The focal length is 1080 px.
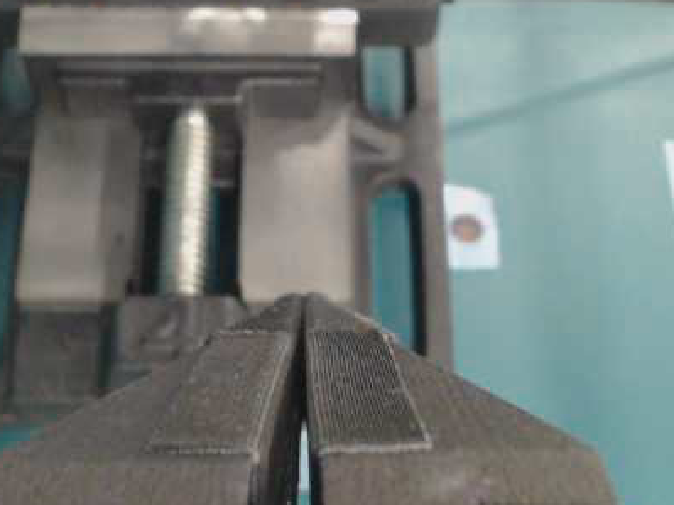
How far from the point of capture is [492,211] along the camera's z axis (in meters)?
0.354

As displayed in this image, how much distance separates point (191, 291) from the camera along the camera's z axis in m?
0.295

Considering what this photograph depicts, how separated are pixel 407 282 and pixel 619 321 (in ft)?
0.222

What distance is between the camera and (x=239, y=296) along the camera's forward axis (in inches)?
12.17

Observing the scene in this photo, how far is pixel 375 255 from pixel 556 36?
4.39 inches

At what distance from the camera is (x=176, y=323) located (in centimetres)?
27.7

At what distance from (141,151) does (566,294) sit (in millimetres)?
141

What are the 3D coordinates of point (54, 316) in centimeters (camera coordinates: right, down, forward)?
(-8.0, 1.8, 30.3)

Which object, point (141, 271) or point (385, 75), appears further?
point (385, 75)

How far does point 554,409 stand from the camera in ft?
1.067

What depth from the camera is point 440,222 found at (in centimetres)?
34.3

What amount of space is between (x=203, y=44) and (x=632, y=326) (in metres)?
0.158

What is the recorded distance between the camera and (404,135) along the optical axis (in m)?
0.355

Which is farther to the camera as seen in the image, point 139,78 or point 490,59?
point 490,59

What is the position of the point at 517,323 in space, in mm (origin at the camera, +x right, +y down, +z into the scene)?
(57, 22, 337)

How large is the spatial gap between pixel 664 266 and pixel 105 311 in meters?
0.178

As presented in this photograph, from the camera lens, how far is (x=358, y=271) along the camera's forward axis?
1.072 ft

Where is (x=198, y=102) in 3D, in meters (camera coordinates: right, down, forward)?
(-0.041, -0.044, 0.316)

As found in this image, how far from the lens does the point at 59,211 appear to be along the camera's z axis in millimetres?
314

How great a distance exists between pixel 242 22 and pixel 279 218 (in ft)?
0.191
